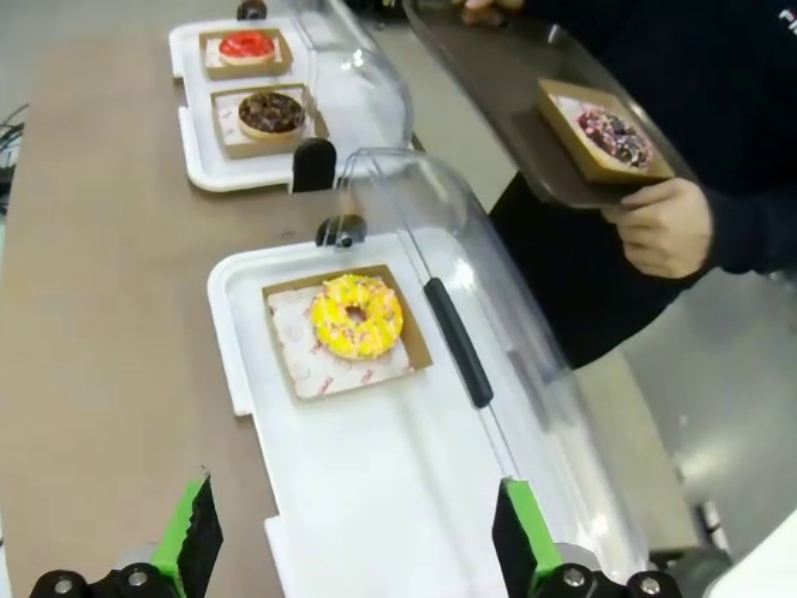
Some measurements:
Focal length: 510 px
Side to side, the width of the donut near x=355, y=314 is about 3.7 in.
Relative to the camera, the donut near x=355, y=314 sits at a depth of 21.0 in.
